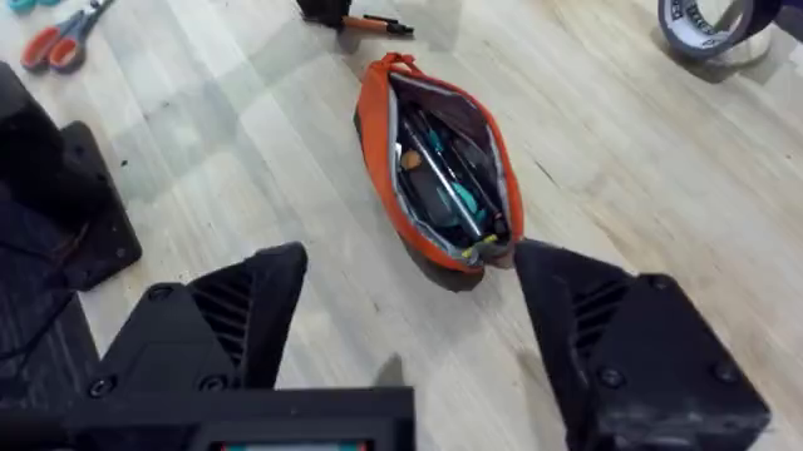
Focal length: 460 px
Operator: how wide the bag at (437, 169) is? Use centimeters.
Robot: 11.2 centimeters.
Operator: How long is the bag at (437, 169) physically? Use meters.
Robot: 0.217 meters.
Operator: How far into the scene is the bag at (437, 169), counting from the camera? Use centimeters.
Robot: 41.9 centimeters.
